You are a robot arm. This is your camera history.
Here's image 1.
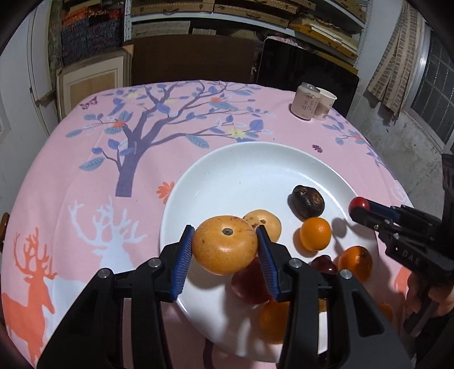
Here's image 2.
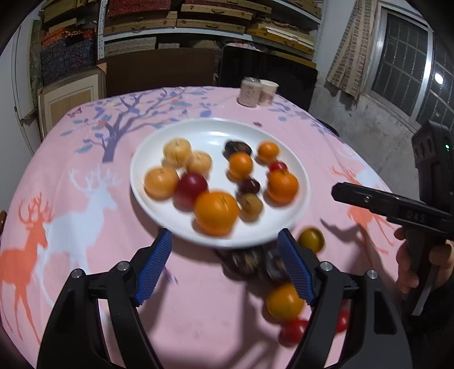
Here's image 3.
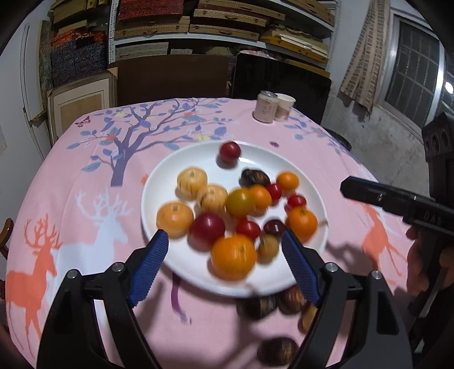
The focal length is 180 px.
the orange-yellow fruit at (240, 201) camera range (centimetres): 20
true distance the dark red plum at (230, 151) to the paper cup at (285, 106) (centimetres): 33
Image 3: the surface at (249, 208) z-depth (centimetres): 20
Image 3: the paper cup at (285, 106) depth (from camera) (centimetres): 49
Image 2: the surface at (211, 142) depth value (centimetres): 31
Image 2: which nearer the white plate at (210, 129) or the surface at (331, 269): surface at (331, 269)
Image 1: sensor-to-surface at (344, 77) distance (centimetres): 102
